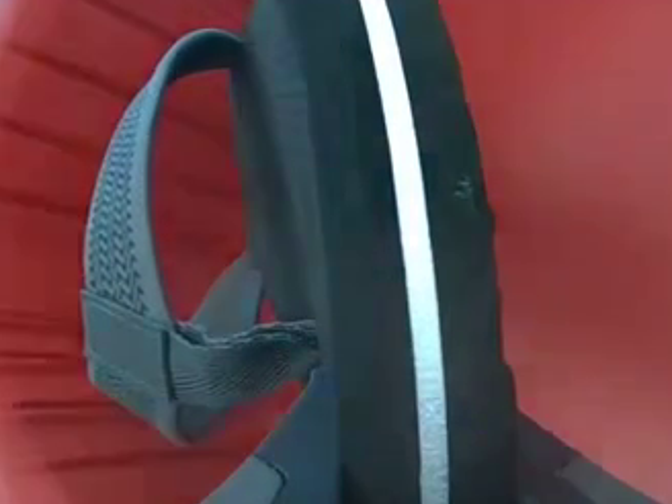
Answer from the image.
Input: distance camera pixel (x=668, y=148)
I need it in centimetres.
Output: 29.8
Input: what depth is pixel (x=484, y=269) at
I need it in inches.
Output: 2.8
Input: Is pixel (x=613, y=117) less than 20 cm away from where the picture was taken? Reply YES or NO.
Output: NO.
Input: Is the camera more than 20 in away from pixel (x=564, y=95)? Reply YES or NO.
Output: NO.
